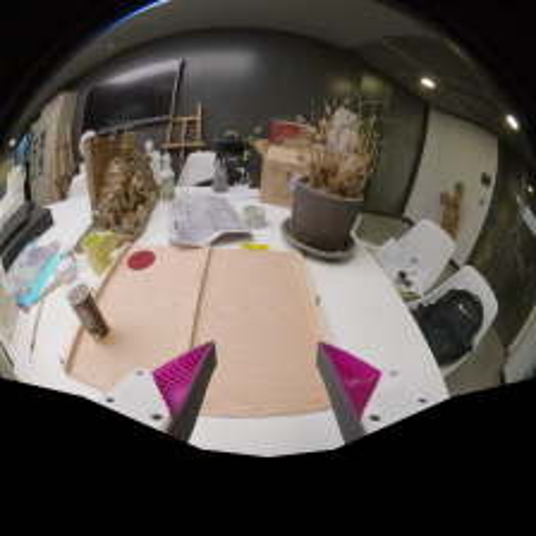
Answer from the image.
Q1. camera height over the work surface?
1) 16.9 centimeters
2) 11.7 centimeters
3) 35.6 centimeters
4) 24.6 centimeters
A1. 3) 35.6 centimeters

